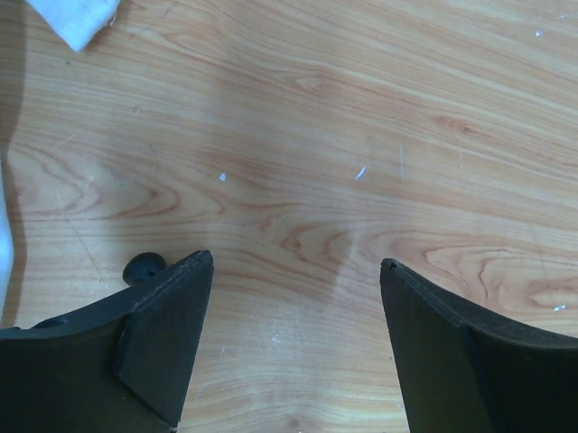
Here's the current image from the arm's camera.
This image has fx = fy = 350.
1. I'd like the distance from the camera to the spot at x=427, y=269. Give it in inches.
It's 7.3 in away.
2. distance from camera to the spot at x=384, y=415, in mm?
Around 192 mm.
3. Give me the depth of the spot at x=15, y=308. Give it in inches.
Close to 5.3 in.
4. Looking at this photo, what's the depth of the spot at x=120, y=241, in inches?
Around 5.6 in.
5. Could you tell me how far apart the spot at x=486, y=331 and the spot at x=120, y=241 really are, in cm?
13.0 cm or so.
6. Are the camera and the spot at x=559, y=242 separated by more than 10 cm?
Yep.
